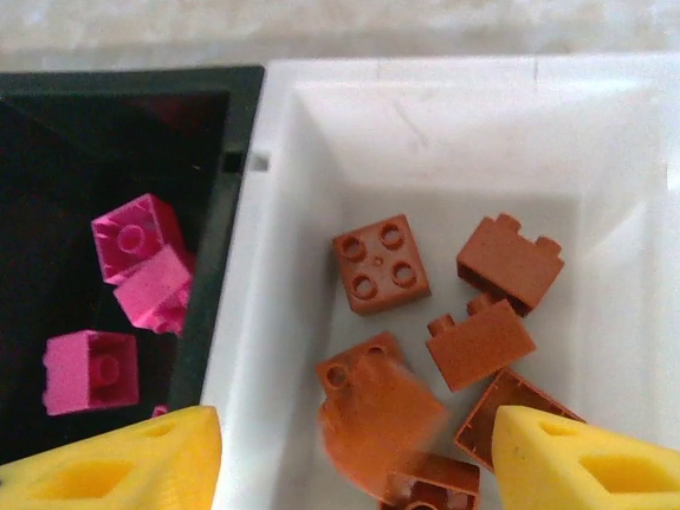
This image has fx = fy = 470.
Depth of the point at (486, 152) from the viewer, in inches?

6.4 inches

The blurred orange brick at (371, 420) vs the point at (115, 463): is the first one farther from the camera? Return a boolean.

true

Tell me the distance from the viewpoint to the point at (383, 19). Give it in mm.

235 millimetres

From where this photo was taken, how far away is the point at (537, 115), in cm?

13.5 centimetres

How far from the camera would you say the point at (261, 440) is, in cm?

14.2 centimetres

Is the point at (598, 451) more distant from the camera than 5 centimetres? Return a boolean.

true

